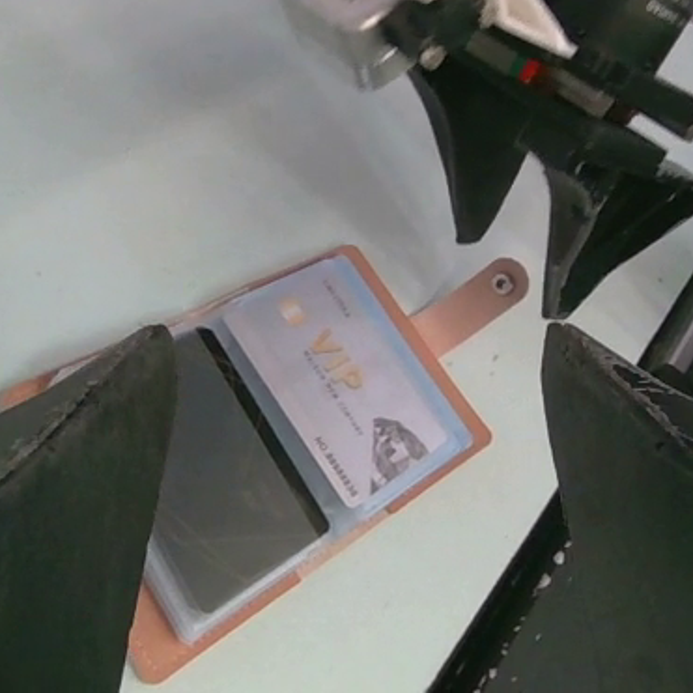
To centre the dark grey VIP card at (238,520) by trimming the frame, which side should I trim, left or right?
right
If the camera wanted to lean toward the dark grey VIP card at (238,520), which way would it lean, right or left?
left
